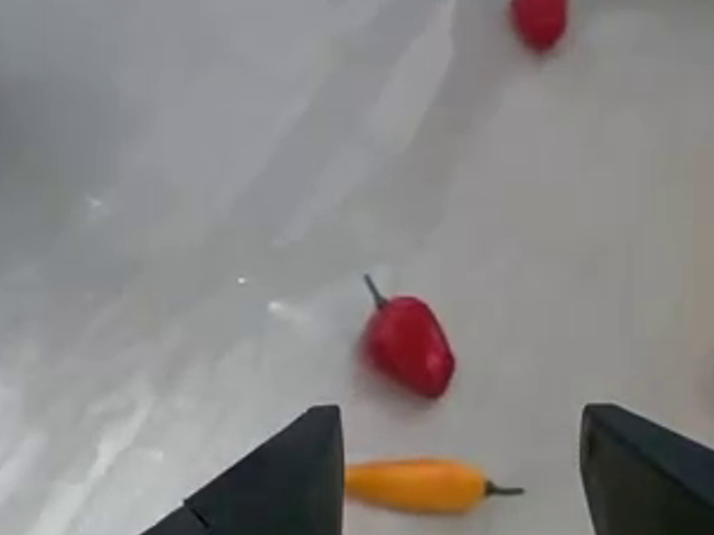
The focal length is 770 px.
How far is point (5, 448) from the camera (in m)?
0.24
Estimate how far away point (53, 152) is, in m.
0.29
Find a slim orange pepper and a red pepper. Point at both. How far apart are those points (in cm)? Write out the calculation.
Slim orange pepper: at (415, 489), depth ≈ 26.0 cm
Red pepper: at (411, 338), depth ≈ 27.4 cm
Offset across the image ≈ 5.1 cm
Depth offset = 27.4 - 26.0 = 1.4 cm
Total distance = sqrt(offset across the image^2 + depth offset^2) = sqrt(5.1^2 + 1.4^2) = 5.3 cm
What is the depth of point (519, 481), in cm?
28.5
